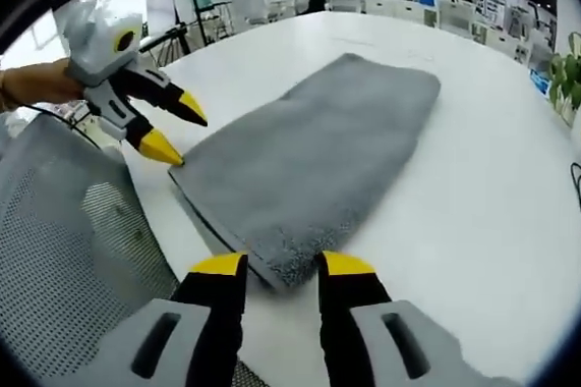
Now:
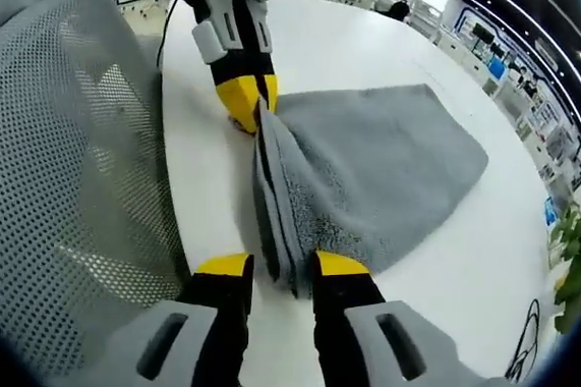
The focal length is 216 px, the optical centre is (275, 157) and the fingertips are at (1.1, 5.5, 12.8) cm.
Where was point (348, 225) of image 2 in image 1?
[292, 218]
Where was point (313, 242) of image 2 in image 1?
[268, 249]
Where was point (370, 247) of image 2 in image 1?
[331, 229]
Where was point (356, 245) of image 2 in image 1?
[314, 234]
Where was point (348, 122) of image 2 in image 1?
[273, 129]
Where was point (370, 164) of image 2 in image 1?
[305, 150]
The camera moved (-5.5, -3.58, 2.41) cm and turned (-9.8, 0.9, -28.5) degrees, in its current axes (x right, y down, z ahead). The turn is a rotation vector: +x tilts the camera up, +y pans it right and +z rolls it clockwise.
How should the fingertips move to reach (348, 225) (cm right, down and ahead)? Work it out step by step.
In image 1: (292, 218)
Lens distortion: too large to triangulate
Depth by eye ≈ 13.9 cm
Right of the camera ≈ 5.1 cm
Down from the camera ≈ 4.7 cm
Offset = (right, down, depth) − fingertips = (5.1, 4.7, 13.9) − (1.1, 5.5, 12.8) = (4.0, -0.8, 1.1) cm
Between the fingers? maybe
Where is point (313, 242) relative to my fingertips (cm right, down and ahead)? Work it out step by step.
In image 1: (268, 249)
Lens distortion: small
With the camera's turn undone = (268, 249) rotated by (9.8, -0.9, 28.5) degrees = (233, 195)
Parallax in x = 233 − 313 = -80 px
Pixels from centre = 233 − 275 = -42 px
Depth = (focal length × move right − pixels from centre × move ahead) ÷ parallax = (216 × (-5.5) − (-42) × 2.41) ÷ (-80) = (-1188 − (-101.22)) ÷ (-80) = -1086.78 ÷ (-80) = 13.6 cm
Right of the camera ≈ 2.6 cm
Down from the camera ≈ 5.7 cm
Offset = (right, down, depth) − fingertips = (2.6, 5.7, 13.6) − (1.1, 5.5, 12.8) = (1.5, 0.2, 0.8) cm
Between the fingers? maybe
